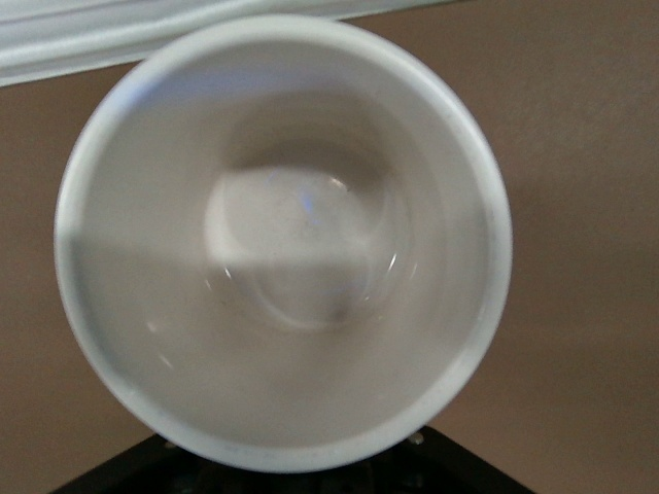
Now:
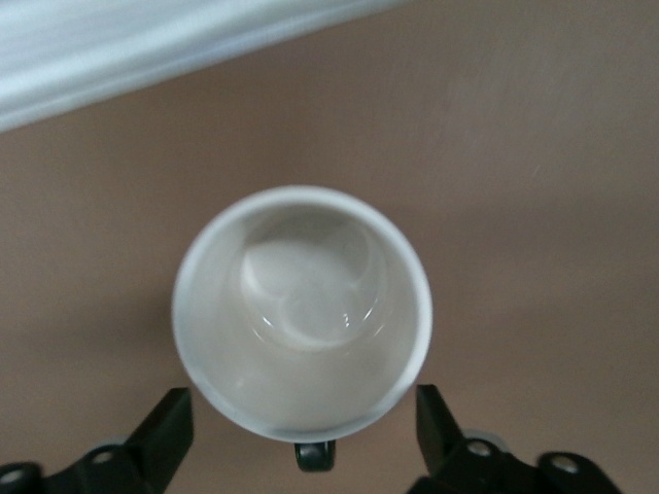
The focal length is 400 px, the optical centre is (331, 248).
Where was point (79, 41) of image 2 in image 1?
[122, 20]
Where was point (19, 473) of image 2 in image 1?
on the gripper
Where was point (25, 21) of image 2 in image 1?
out of view
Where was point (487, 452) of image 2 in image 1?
on the gripper
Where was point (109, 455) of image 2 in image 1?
on the gripper
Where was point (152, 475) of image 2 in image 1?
on the gripper
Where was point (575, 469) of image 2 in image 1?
on the gripper
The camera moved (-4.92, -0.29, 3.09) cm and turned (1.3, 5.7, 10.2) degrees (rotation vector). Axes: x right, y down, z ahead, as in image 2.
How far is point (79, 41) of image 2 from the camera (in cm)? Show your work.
Match in image 1: (122, 20)
Lens distortion: small
Without the rotation = (122, 20) rotated by (-1.3, -5.7, -10.2) degrees = (32, 64)
Shift in x = 32 − 79 = -47 px
Pixels from centre = 32 − 331 = -299 px
Depth = (focal length × move right − pixels from centre × move ahead) / shift = (400 × (-4.92) − (-299) × 3.09) / (-47) = (-1968 − (-923.91)) / (-47) = -1044.09 / (-47) = 22.2 cm
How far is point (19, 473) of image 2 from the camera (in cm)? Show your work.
Match in image 1: it moves with the camera, so can't triangulate
Depth by eye ≈ 9.7 cm
